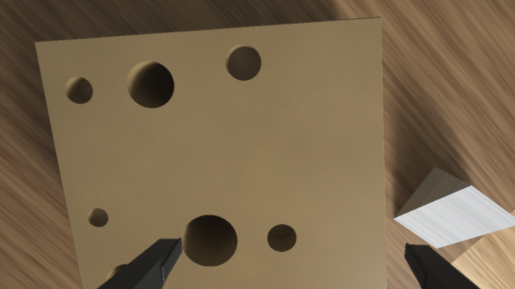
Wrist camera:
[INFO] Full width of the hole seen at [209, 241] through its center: 3 cm
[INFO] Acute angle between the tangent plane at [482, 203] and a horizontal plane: 42 deg
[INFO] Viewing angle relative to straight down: 11 deg
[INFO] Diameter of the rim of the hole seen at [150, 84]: 2 cm
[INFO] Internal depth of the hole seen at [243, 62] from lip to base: 1 cm
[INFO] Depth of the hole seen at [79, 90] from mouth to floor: 1 cm
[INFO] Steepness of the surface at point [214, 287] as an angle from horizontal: 0 deg
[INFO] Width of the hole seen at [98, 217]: 1 cm
